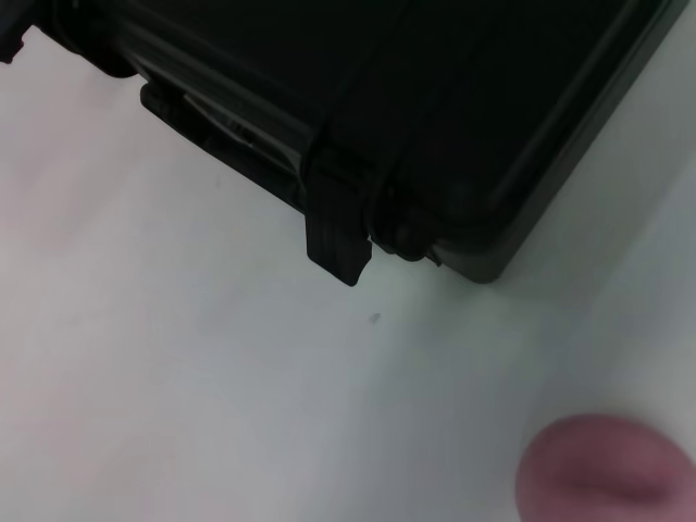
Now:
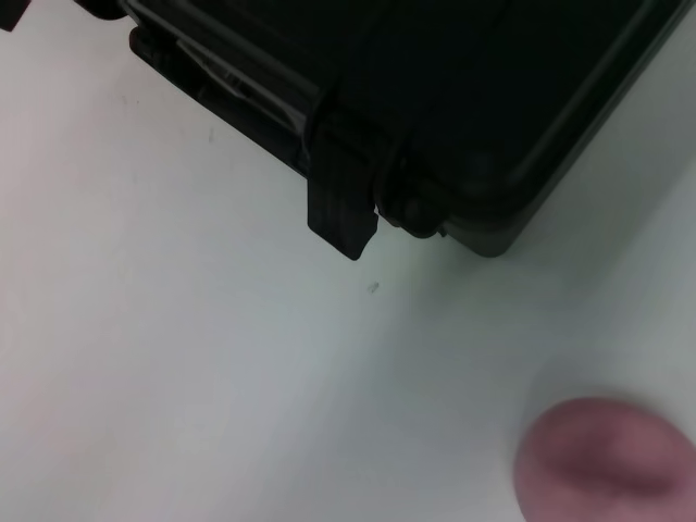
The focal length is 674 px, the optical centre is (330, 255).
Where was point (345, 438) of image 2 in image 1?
[352, 465]
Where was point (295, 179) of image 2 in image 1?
[295, 216]
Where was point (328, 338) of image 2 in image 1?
[333, 368]
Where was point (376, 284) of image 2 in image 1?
[377, 314]
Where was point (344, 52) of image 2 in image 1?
[334, 94]
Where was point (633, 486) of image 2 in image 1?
[630, 497]
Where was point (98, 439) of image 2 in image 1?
[114, 476]
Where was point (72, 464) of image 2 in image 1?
[89, 501]
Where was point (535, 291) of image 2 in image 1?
[529, 315]
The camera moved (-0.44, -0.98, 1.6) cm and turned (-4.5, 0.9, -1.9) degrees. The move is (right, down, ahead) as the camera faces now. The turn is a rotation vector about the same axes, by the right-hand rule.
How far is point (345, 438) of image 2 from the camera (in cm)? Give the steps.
Match in image 1: (352, 465)
Lens distortion: small
Corrected for the turn = (352, 465) rotated by (4.5, -0.9, 1.9) degrees = (335, 409)
Shift in y = 409 − 438 = -29 px
Pixels from centre = 409 − 255 = 154 px
Depth = (focal length × move down − pixels from centre × move ahead) / shift = (674 × (-0.98) − 154 × 1.6) / (-29) = (-660.52 − 246.4) / (-29) = -906.92 / (-29) = 31.3 cm
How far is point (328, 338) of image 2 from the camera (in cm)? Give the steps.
Match in image 1: (333, 368)
Lens distortion: small
Corrected for the turn = (333, 368) rotated by (4.5, -0.9, 1.9) degrees = (320, 314)
Shift in y = 314 − 338 = -24 px
Pixels from centre = 314 − 255 = 59 px
Depth = (focal length × move down − pixels from centre × move ahead) / shift = (674 × (-0.98) − 59 × 1.6) / (-24) = (-660.52 − 94.4) / (-24) = -754.92 / (-24) = 31.5 cm
